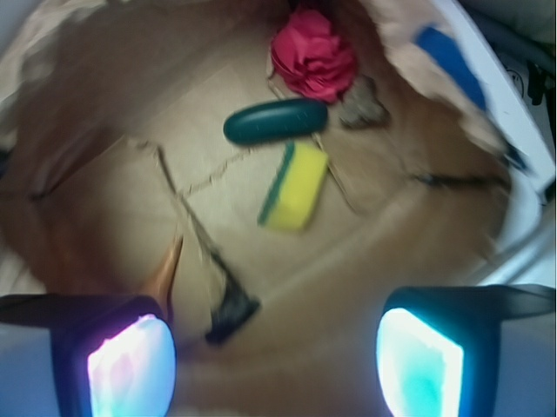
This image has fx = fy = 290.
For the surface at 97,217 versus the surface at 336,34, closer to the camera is the surface at 336,34.
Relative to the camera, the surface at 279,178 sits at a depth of 0.18 m.
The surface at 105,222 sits 0.21 m from the camera.
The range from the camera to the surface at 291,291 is 0.21 m.
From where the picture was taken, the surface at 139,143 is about 0.21 m away.
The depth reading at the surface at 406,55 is 0.12 m.
